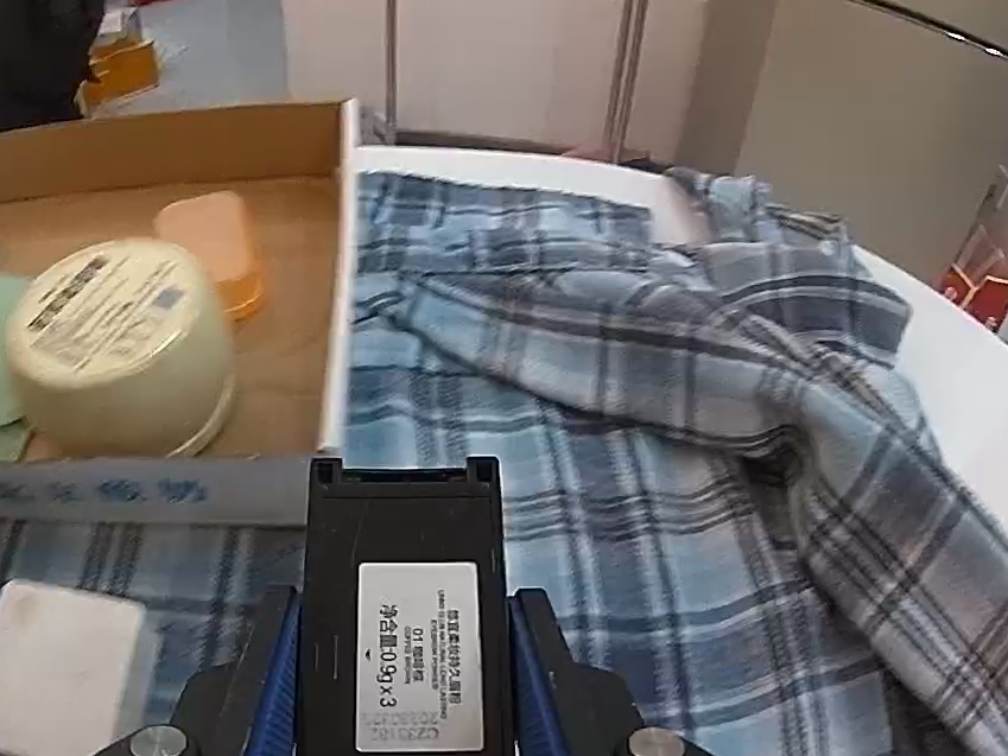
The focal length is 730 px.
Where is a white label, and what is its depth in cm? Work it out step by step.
Pixel: (422, 658)
Opposite edges: (359, 656), (481, 656)
Apparent size = 481 − 359 = 122 px
Real size ≈ 1.9 cm
Distance from the camera = focal length × real size ÷ apparent size = 730 × 1.9 ÷ 122 = 11.4 cm
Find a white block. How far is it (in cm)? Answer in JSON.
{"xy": [65, 664], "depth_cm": 16.4}
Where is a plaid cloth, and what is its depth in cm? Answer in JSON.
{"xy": [745, 529], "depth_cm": 21.0}
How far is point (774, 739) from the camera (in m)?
0.167
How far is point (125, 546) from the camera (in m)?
0.211
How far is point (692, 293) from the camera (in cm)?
24.3
